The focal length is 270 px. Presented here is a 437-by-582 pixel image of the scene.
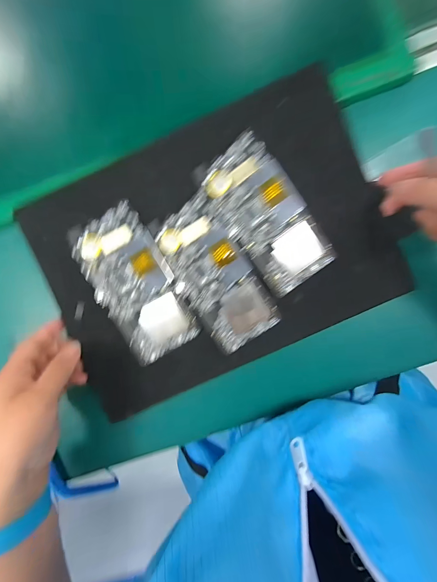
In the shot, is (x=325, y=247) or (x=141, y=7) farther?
(x=141, y=7)

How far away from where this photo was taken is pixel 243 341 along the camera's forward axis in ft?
0.918

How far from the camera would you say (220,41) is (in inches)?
24.95

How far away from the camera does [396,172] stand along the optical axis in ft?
0.845

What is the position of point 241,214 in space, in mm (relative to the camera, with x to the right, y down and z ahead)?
(24, -78, 271)

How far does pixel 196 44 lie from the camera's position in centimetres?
63.5

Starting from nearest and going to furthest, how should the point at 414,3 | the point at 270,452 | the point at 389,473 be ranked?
the point at 389,473 → the point at 270,452 → the point at 414,3

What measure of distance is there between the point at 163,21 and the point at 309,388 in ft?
2.664

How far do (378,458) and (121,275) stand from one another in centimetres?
27.2

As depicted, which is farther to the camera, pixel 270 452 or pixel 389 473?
pixel 270 452

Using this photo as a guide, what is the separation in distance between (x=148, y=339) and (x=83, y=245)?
116 millimetres

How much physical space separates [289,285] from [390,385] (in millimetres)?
193

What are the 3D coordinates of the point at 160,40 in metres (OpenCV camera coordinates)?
(-0.136, -0.583, 0.618)

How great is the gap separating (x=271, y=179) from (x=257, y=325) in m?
0.148

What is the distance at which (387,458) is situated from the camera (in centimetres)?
19.9

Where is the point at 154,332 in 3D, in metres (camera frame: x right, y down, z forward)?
(-0.067, 0.043, 0.276)

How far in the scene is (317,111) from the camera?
0.905 feet

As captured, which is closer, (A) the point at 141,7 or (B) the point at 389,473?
(B) the point at 389,473

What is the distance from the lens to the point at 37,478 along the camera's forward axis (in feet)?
0.730

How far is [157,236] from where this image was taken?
0.273m

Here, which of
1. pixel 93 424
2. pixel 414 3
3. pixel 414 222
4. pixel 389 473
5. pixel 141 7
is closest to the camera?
pixel 389 473

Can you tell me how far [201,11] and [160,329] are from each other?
739mm

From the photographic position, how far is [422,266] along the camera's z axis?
0.946 ft
